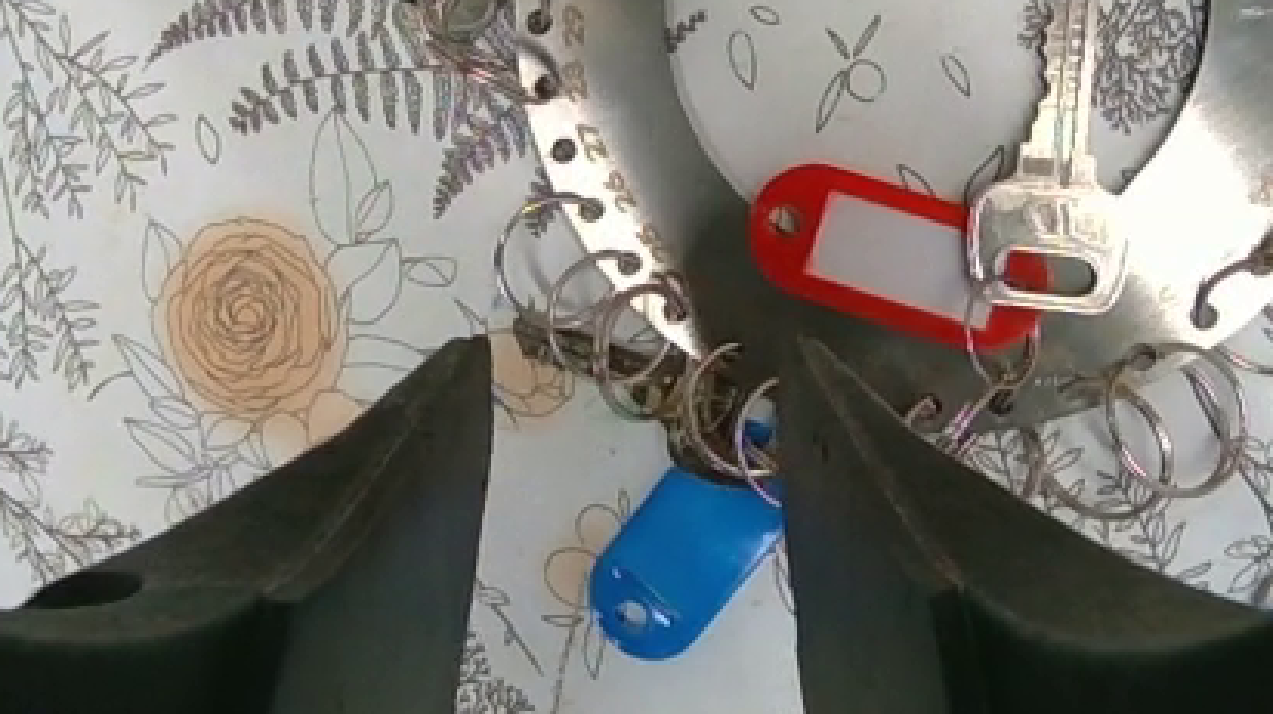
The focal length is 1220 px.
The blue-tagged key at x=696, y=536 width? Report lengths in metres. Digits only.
0.022
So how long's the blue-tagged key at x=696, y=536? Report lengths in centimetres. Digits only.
3.6
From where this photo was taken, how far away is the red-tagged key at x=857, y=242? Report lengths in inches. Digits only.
7.9
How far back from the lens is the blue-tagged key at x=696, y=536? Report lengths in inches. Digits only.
8.3
